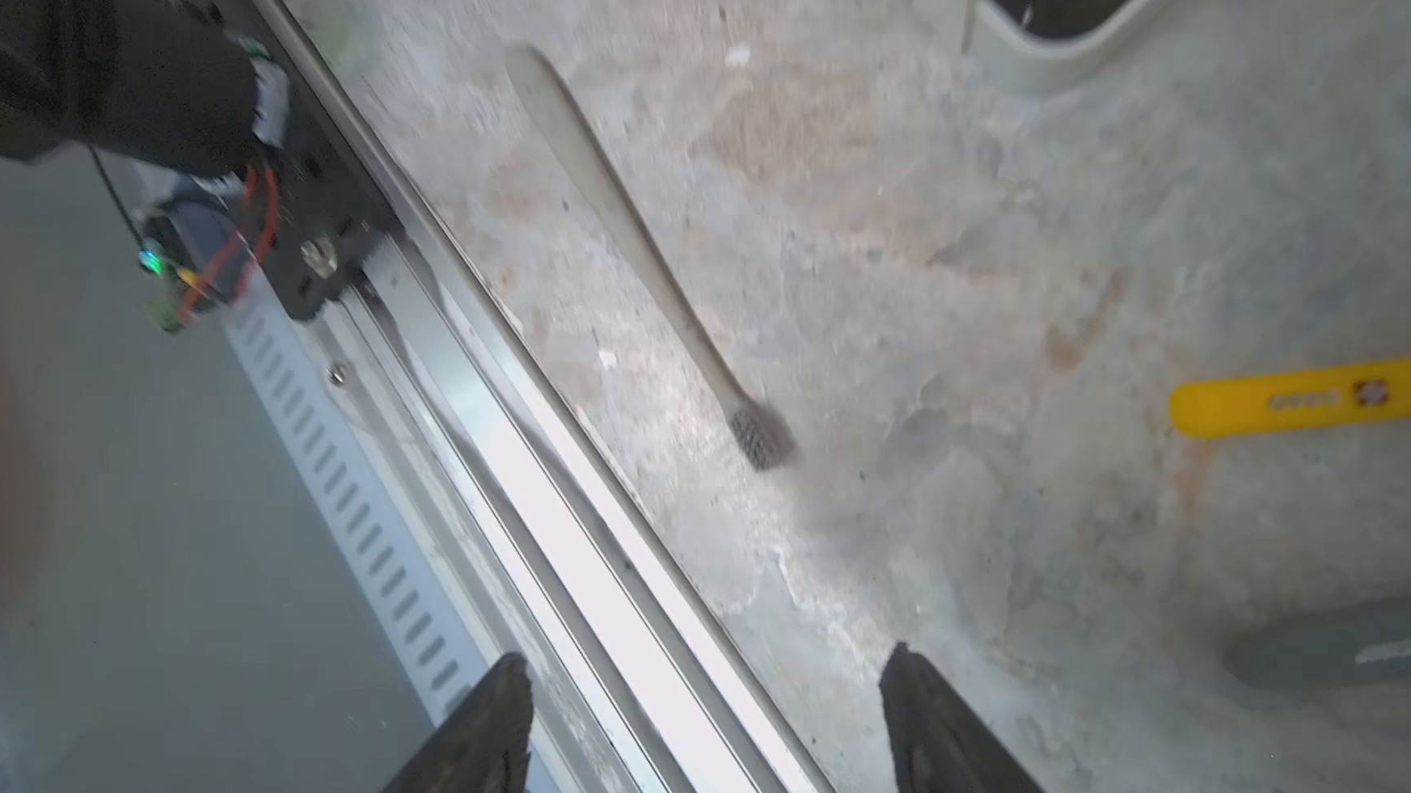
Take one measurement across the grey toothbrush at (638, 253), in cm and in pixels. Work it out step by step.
Real size ~ 19.6 cm
Opposite edges: (514, 45), (767, 468)
Size in pixels = sqrt((767 - 514)**2 + (468 - 45)**2) = 493 px
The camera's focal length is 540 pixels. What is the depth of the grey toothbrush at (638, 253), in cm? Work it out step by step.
Distance = focal length * real size / size in pixels = 540 * 19.6 / 493 = 21.5 cm
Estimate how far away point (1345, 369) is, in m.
0.13
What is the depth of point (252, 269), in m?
0.28
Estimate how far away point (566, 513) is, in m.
0.22
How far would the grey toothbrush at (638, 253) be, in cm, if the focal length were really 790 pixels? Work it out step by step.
Distance = focal length * real size / size in pixels = 790 * 19.6 / 493 = 31.4 cm
